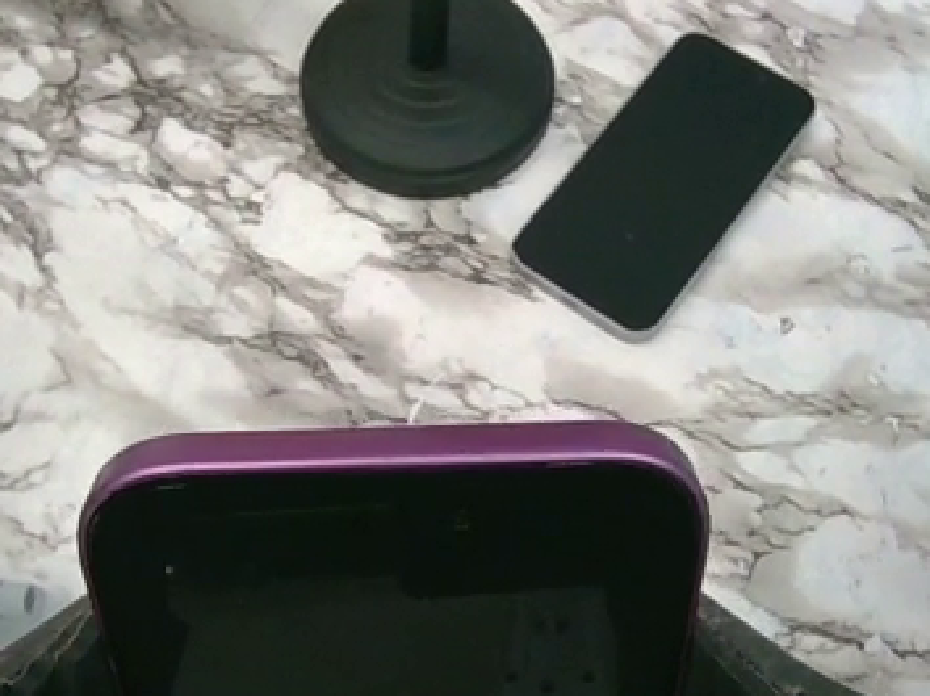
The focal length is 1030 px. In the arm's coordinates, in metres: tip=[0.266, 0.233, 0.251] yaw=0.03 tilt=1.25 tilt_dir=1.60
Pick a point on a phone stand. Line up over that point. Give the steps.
Phone stand: at (426, 72)
Spot straight below the gripper: (403, 615)
Offset right in the image ~ 0.000 m
Offset up in the image ~ 0.288 m
Image right, in the arm's axes = (cos(yaw), sin(yaw)) = (cos(0.03), sin(0.03)) = (1.000, 0.030)
Image up, in the arm's axes = (-sin(yaw), cos(yaw)) = (-0.030, 1.000)
Move = offset right * image right + offset up * image up = 0.000 * (1.000, 0.030) + 0.288 * (-0.030, 1.000) = (-0.009, 0.288) m
Goal = tip + move = (0.266, 0.233) + (-0.009, 0.288) = (0.257, 0.521) m
Distance to move = sqrt((-0.009)**2 + 0.288**2) = 0.288 m
Lined up before the move (within 0.02 m)? 0.288 >= 0.02, so no
